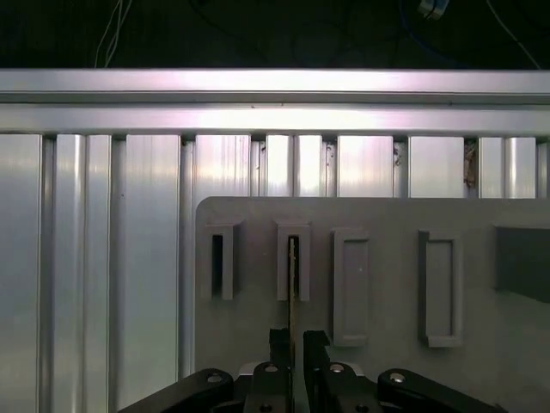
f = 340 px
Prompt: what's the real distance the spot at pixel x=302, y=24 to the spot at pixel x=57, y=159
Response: about 100.8cm

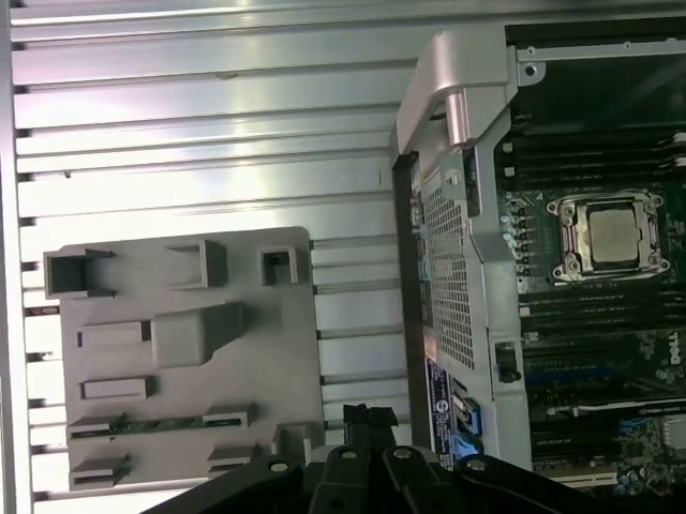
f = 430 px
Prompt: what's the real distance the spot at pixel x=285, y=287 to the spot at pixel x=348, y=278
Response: about 5.6cm

